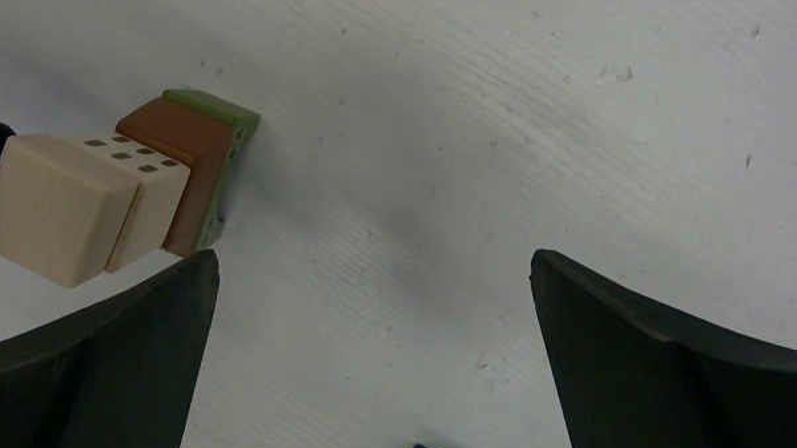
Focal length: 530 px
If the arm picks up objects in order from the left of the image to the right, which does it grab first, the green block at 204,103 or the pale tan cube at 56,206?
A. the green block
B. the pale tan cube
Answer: B
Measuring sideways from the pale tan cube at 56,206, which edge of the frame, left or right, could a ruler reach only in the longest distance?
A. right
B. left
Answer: A
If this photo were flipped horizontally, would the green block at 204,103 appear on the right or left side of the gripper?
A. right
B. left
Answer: A
